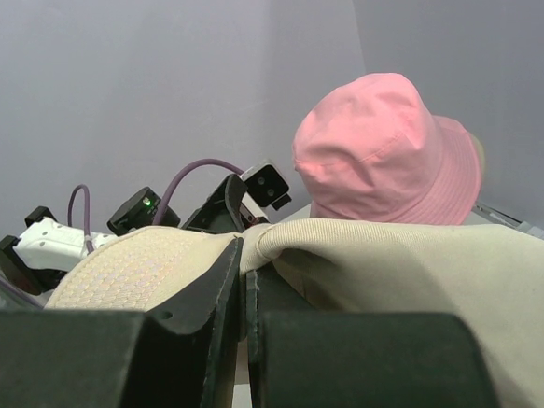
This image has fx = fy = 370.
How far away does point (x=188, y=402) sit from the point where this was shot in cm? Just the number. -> 5
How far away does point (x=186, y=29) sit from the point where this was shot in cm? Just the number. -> 78
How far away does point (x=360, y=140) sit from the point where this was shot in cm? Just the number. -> 41
